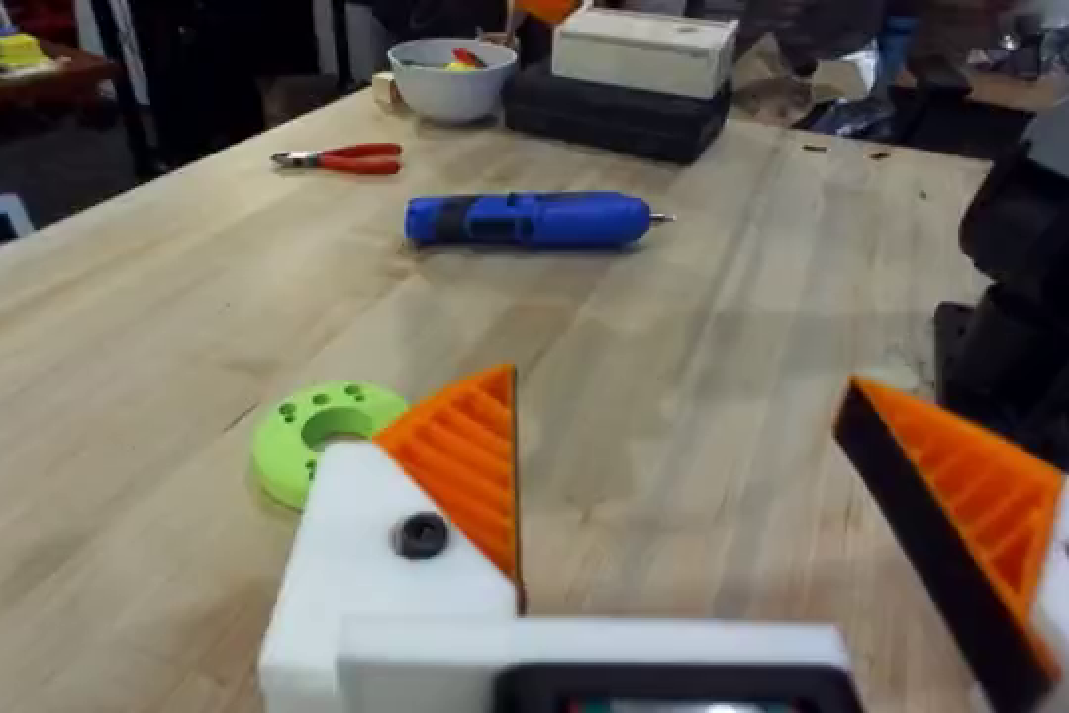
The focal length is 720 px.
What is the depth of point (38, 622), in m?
0.316
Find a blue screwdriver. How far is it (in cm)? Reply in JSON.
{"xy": [539, 220], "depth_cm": 58.9}
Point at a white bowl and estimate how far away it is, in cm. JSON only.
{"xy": [450, 98], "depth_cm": 81.6}
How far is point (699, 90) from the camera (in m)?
0.781
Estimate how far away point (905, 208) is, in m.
0.715
